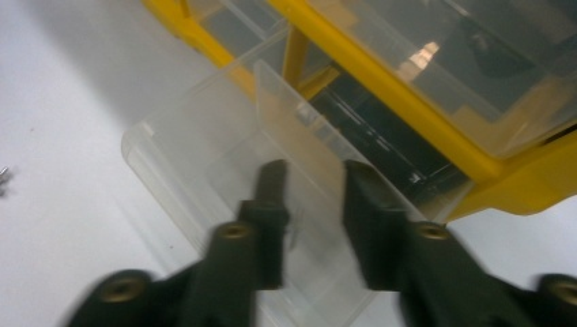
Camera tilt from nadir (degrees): 24
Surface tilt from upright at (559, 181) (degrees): 0
